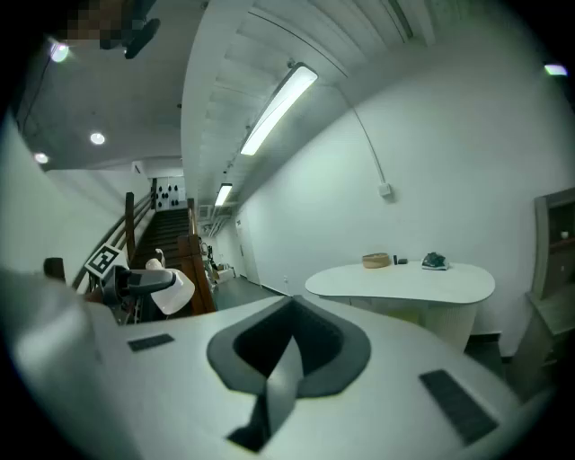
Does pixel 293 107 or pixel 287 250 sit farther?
pixel 287 250

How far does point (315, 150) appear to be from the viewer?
142.4 cm

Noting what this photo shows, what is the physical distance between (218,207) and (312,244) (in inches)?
133.70

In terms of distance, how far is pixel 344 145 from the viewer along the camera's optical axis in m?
1.139

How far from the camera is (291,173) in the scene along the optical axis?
5.941 feet

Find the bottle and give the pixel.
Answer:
(176, 293)

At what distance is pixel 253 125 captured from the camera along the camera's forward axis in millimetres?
1149

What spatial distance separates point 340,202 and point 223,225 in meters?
4.887

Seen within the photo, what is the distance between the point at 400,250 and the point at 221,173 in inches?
119.84

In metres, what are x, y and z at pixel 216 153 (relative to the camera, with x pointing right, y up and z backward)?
(-1.169, 1.203, -1.845)

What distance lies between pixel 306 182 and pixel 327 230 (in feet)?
2.092

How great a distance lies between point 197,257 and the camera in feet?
2.990

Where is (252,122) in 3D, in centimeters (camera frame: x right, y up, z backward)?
(-47.4, 137.4, -146.4)

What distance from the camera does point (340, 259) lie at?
1.363m

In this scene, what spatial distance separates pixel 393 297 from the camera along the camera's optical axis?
0.519 m

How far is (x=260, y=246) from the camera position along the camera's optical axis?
292.0 cm

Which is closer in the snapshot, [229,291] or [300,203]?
[300,203]
